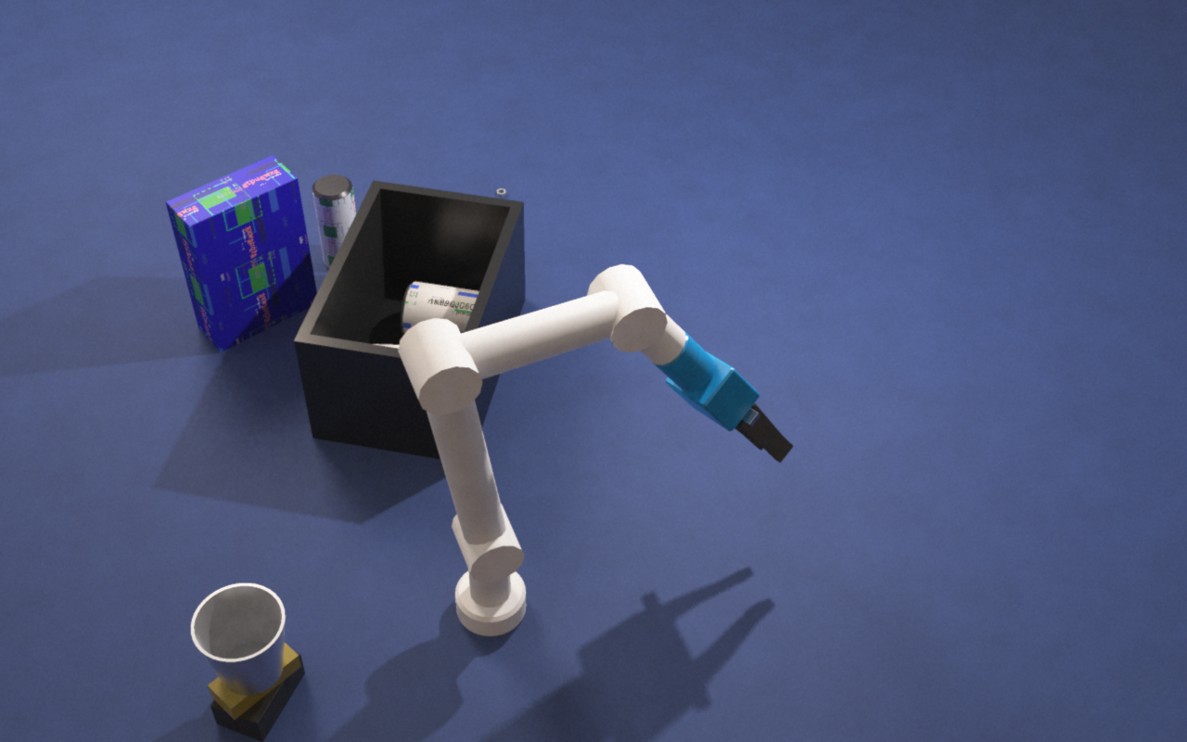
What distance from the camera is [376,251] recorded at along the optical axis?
179.0cm

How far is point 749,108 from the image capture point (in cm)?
218.6

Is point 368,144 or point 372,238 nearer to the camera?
point 372,238

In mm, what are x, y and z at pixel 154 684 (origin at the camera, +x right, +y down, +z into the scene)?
(-465, 331, 1449)

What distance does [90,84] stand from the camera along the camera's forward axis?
7.192 ft

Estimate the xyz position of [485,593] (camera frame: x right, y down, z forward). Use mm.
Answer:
(-116, 238, 1464)

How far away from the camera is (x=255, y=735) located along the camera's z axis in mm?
1399

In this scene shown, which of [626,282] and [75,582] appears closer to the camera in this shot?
[626,282]

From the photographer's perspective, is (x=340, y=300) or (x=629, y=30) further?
(x=629, y=30)

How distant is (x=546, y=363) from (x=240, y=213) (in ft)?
1.40

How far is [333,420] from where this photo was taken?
165.7 centimetres

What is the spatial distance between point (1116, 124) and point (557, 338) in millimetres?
1307

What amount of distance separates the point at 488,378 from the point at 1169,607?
83.6cm

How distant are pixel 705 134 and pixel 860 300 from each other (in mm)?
419

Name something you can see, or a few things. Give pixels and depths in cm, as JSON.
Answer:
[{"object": "box", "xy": [244, 251], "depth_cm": 171.2}]

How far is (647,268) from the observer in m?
1.92

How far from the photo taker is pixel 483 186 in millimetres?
2036

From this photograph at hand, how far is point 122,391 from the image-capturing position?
173.6 centimetres
